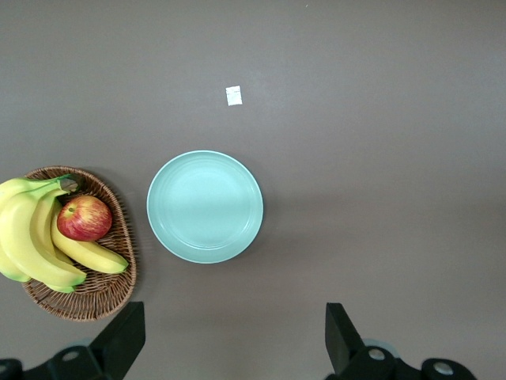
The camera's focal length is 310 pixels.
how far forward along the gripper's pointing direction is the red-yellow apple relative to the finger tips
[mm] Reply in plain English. Ignoring sideways offset, the red-yellow apple is ahead of the fingertips along the gripper's pointing direction by 308 mm.
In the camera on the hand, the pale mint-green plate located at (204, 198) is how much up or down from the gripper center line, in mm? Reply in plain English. On the wrist cam picture, the pale mint-green plate is away from where the fingers aim, vertically, by 20 mm up.
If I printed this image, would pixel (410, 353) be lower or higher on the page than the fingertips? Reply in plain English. In the image, pixel (410, 353) appears lower than the fingertips.
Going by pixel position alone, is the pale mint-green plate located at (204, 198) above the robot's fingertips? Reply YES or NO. YES.
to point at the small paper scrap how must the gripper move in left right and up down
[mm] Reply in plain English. In the plane perpendicular to the gripper's axis, the tool must move to align with the small paper scrap by 26 mm left and 191 mm up.
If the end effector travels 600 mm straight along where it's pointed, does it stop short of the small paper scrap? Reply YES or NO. NO.
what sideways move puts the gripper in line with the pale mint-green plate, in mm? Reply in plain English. Taken left-right from the claw, the pale mint-green plate is located 81 mm left.
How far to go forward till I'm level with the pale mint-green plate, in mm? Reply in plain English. In the pointing direction, the distance still to close between the jaws and the pale mint-green plate is 382 mm.
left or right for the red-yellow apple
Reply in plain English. The red-yellow apple lies to the gripper's left.
